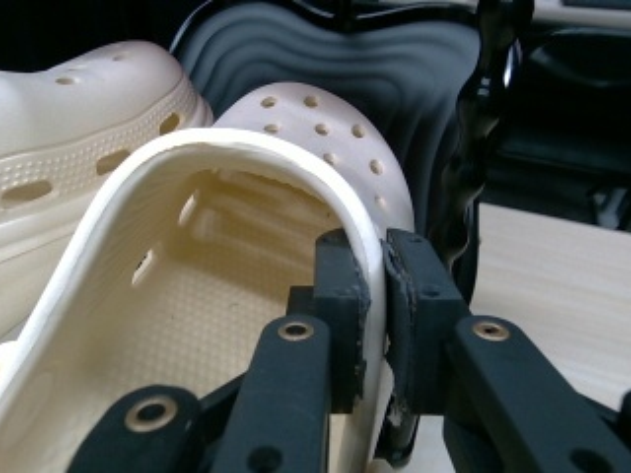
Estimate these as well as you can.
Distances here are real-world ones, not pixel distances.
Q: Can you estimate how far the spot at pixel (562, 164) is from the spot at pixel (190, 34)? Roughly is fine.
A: 115 centimeters
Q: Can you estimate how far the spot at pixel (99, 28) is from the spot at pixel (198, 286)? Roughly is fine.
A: 142 centimeters
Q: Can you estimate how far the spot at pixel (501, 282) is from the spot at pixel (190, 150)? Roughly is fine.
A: 37 centimeters
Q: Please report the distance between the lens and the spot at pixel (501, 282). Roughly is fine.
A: 41 centimeters
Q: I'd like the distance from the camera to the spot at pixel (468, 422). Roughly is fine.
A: 7 centimeters
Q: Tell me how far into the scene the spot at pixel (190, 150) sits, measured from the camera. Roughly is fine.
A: 13 centimeters
